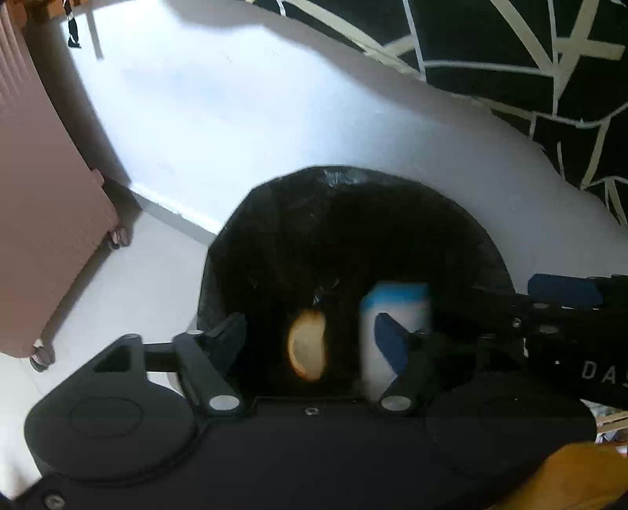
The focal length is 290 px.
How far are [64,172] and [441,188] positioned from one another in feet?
2.152

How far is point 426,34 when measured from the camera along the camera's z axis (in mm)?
131

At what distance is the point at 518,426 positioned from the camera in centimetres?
4.2

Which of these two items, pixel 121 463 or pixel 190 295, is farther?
pixel 190 295

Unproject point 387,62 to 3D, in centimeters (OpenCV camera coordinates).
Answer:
(4.8, -11.9, 15.7)

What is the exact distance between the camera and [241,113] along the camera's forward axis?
0.309 m

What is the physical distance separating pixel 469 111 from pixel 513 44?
8.9cm

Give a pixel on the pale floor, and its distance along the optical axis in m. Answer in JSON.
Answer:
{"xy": [160, 271], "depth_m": 0.641}

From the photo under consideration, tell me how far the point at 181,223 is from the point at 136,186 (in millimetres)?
169

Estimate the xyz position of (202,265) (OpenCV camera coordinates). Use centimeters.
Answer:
(-25.7, 4.2, 65.4)

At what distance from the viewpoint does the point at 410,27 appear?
0.131m

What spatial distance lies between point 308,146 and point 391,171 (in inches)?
3.71

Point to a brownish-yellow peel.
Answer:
[308,345]

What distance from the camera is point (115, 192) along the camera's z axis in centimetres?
68.7

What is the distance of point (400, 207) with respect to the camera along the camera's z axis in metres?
0.293

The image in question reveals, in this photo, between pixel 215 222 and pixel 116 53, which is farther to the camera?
pixel 215 222

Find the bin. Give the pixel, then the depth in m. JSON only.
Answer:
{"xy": [353, 220], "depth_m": 0.310}

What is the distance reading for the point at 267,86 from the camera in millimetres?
264

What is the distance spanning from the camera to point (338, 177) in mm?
294
